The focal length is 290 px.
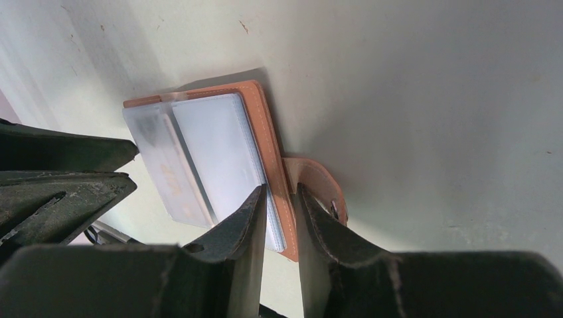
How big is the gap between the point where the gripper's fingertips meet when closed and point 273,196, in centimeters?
0.7

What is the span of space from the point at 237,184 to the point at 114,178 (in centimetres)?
7.3

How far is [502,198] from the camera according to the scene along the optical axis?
0.09 metres

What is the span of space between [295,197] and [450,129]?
8.1 centimetres

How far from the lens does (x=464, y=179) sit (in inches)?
3.79

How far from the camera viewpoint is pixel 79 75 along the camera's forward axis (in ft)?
0.90

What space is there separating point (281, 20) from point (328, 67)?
0.089 feet

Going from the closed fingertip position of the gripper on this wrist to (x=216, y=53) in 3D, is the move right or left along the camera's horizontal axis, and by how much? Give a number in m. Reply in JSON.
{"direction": "left", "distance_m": 0.033}

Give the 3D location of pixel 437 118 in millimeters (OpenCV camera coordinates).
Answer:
(50, -13, 93)

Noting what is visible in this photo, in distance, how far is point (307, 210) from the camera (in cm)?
10.7

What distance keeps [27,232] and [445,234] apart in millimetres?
211

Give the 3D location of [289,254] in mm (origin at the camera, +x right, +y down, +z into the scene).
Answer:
(3, 57, 171)

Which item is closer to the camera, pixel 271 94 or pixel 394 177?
pixel 394 177

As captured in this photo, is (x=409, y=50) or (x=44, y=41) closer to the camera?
(x=409, y=50)

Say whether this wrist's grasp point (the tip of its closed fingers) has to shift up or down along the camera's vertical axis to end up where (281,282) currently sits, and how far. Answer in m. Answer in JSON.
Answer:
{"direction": "down", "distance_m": 0.072}

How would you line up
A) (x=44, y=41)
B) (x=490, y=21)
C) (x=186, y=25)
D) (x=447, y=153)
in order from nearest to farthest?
(x=490, y=21) → (x=447, y=153) → (x=186, y=25) → (x=44, y=41)

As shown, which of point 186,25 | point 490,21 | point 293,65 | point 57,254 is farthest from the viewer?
point 186,25

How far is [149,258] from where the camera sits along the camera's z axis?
3.2 cm

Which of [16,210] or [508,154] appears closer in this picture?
[508,154]

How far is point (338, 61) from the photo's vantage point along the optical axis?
10.6cm

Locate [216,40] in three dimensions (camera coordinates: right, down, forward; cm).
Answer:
(-3.3, -5.8, 14.0)

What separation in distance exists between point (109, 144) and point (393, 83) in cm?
20.1

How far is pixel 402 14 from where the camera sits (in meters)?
0.09

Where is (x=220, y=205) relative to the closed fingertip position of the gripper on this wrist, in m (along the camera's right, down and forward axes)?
(-0.040, 0.013, 0.037)

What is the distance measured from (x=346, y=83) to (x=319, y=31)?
0.02 meters

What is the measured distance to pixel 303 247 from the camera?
11.0cm

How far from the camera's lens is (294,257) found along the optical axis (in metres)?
0.17
